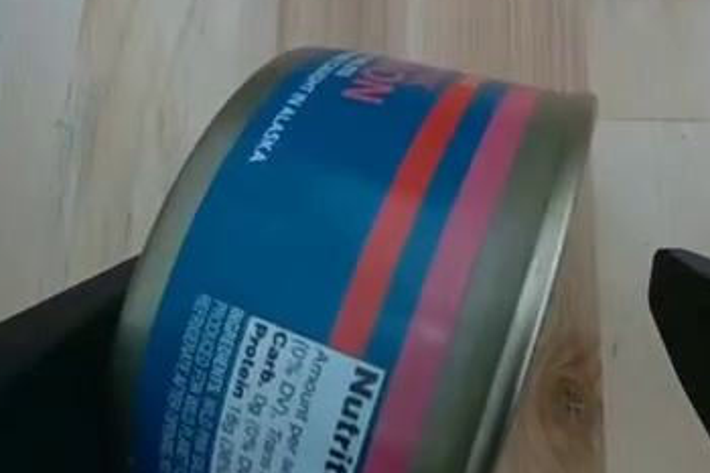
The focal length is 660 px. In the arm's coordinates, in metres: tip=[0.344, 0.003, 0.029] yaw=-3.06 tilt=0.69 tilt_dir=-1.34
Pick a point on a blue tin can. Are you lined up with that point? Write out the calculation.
Blue tin can: at (358, 297)
Spot straight below the gripper: (421, 277)
Gap right in the picture ≈ -0.005 m
Gap up in the picture ≈ -0.009 m
Picture right, in the arm's axes = (cos(yaw), sin(yaw)) = (cos(-3.06), sin(-3.06)) = (-0.997, -0.082)
Picture up, in the arm's axes = (-sin(yaw), cos(yaw)) = (0.082, -0.997)
Move = gap right × picture right + gap up × picture up = -0.005 × (-0.997, -0.082) + (-0.009) × (0.082, -0.997) = (0.004, 0.009) m
New position = tip + move = (0.344, 0.003) + (0.004, 0.009) = (0.348, 0.012) m
Length of the move = √(0.004² + 0.009²) = 0.010 m
Lined up (within 0.02 m)? 0.010 < 0.02, so yes
